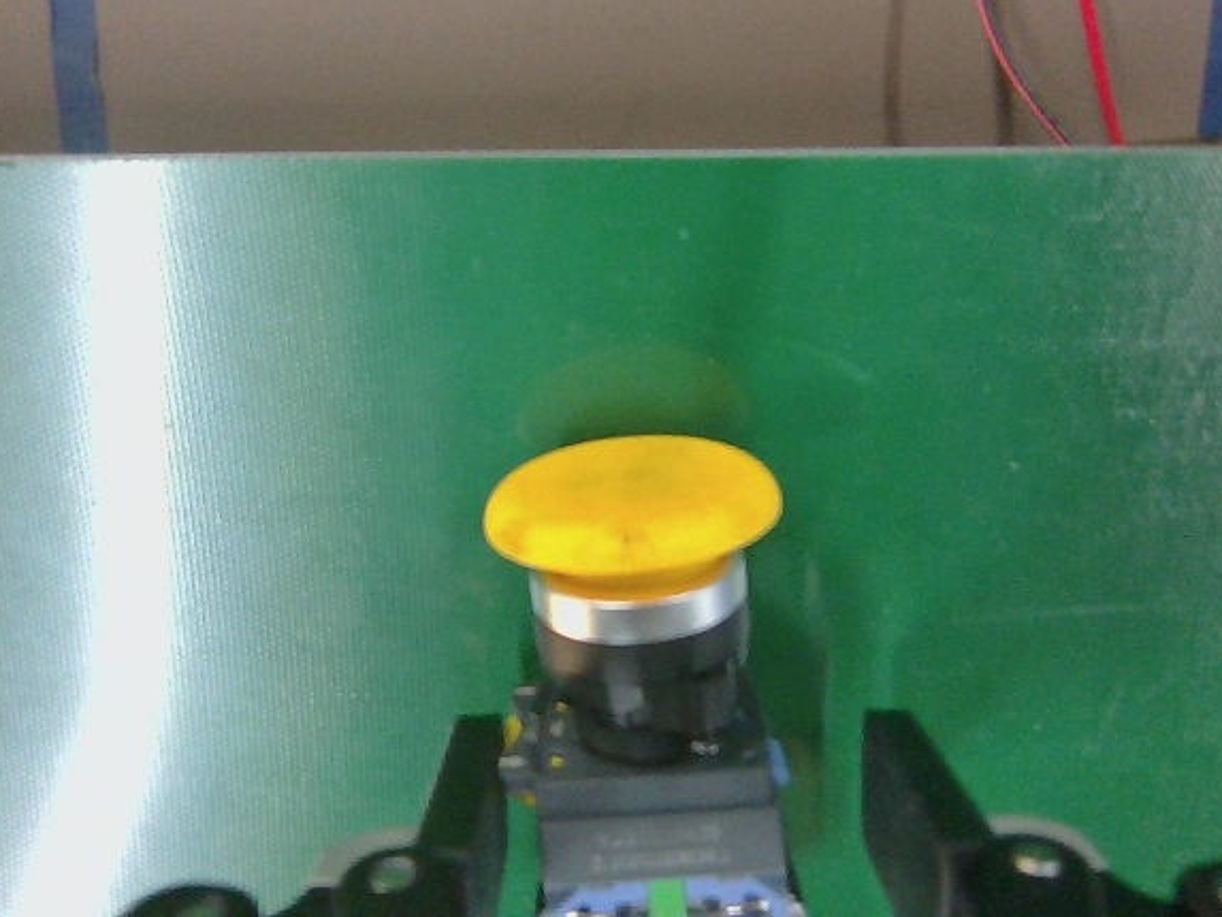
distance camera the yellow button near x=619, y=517 12.6 centimeters.
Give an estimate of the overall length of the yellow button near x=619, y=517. 3.8 centimeters.
